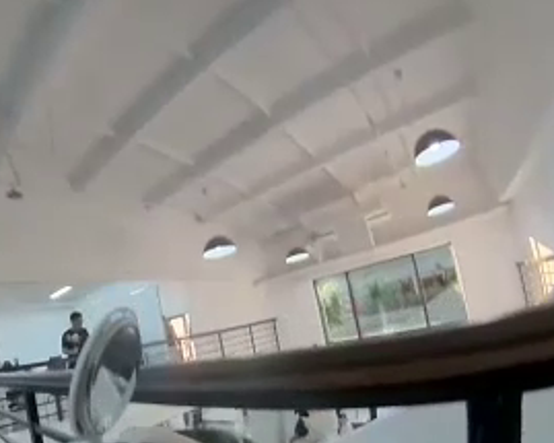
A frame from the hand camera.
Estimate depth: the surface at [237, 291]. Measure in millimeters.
6320 millimeters
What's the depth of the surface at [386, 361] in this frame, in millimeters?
347 millimeters
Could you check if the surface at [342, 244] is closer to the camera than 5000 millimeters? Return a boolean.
false
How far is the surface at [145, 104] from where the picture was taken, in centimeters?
351.5 centimeters
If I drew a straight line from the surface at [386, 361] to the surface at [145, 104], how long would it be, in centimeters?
388.5 centimeters
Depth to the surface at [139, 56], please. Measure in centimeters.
297.5 centimeters
